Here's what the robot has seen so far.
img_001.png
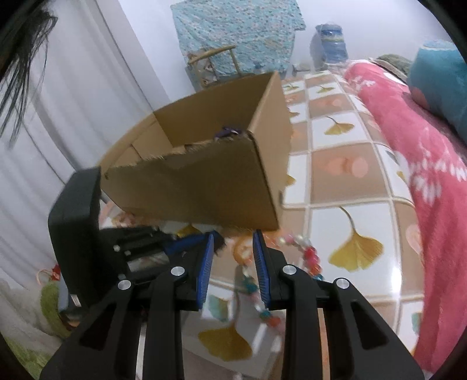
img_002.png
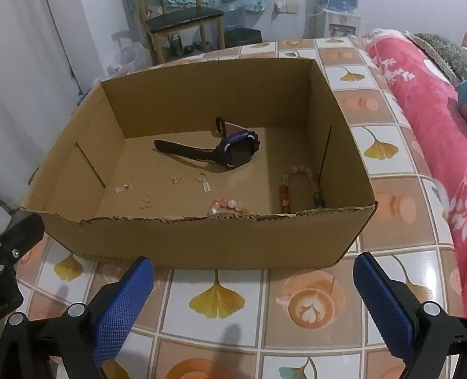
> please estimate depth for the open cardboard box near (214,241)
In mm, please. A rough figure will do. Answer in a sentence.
The camera sees the open cardboard box near (214,241) at a depth of 180 mm.
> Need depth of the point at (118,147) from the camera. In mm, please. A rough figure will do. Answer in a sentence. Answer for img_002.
From the lens, the point at (118,147) is about 359 mm away.
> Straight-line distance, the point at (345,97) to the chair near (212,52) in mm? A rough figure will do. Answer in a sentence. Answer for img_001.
Going straight from the point at (345,97) to the chair near (212,52) covers 1451 mm.
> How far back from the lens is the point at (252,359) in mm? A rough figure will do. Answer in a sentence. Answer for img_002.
The camera sees the point at (252,359) at a depth of 185 mm.
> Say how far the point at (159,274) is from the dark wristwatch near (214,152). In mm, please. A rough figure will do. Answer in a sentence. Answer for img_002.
Going straight from the point at (159,274) to the dark wristwatch near (214,152) covers 153 mm.
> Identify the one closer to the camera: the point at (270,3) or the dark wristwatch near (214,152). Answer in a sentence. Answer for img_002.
Between the dark wristwatch near (214,152) and the point at (270,3), the nearer to the camera turns out to be the dark wristwatch near (214,152).
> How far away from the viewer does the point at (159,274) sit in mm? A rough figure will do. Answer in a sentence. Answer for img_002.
Looking through the camera, the point at (159,274) is about 245 mm away.
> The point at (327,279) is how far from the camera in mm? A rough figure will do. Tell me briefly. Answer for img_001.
The scene depth at the point at (327,279) is 124 mm.
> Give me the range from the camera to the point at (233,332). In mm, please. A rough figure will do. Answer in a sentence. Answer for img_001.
The z-distance from the camera to the point at (233,332) is 123 mm.
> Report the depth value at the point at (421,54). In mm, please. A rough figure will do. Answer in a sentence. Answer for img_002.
Seen from the camera, the point at (421,54) lies at a depth of 430 mm.
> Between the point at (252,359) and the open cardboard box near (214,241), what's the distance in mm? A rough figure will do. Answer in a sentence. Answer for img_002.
In the real scene, the point at (252,359) and the open cardboard box near (214,241) are separated by 117 mm, point to point.
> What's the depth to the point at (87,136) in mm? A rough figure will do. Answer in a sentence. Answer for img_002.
Along the camera's viewing axis, the point at (87,136) is 276 mm out.
